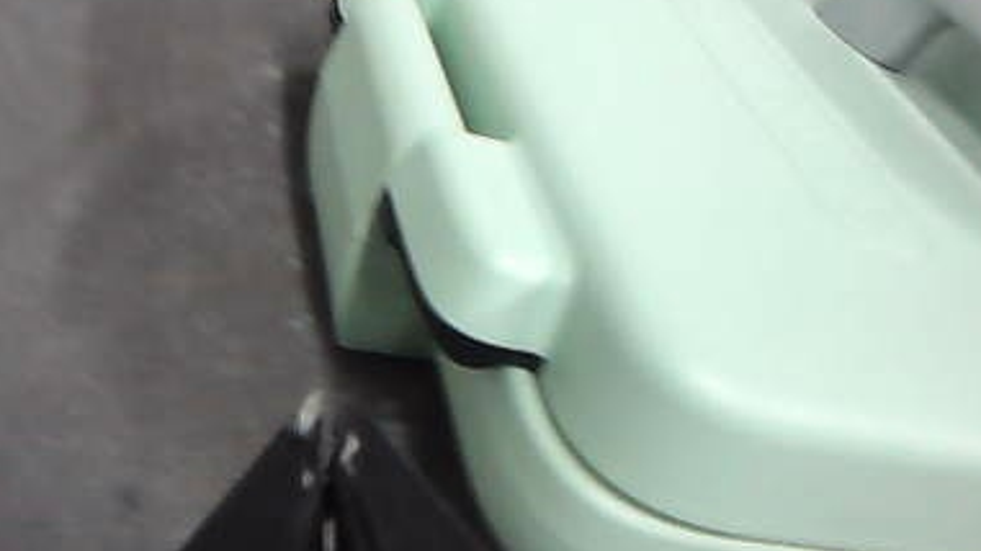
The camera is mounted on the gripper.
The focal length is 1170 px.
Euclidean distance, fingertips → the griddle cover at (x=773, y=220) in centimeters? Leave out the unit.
17.0
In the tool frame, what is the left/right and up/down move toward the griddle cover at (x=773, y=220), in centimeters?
right by 9.8, then down by 3.1
